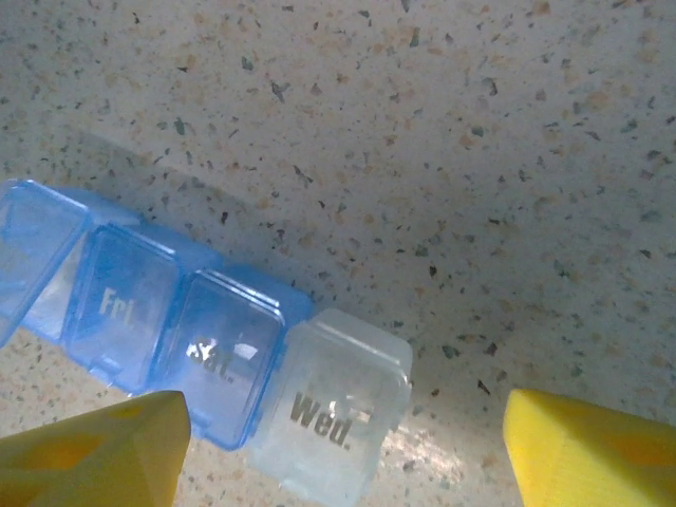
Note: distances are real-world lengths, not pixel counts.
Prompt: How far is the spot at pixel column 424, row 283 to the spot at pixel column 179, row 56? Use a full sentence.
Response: The vector from the spot at pixel column 424, row 283 to the spot at pixel column 179, row 56 has a length of 0.093 m.

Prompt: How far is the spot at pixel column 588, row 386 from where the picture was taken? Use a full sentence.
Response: Looking through the camera, the spot at pixel column 588, row 386 is about 0.097 m away.

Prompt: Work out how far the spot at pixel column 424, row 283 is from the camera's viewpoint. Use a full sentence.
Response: The distance from the camera to the spot at pixel column 424, row 283 is 0.105 m.

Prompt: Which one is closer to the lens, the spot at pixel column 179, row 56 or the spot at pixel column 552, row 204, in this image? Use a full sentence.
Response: Comparing the spot at pixel column 179, row 56 and the spot at pixel column 552, row 204, the smaller distance from the camera belongs to the spot at pixel column 552, row 204.

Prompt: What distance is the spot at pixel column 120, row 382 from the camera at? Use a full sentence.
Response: The depth at the spot at pixel column 120, row 382 is 0.106 m.

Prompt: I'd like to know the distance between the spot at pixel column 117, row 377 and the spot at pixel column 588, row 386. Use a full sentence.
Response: The spot at pixel column 588, row 386 lies at a distance from the spot at pixel column 117, row 377 of about 0.117 m.

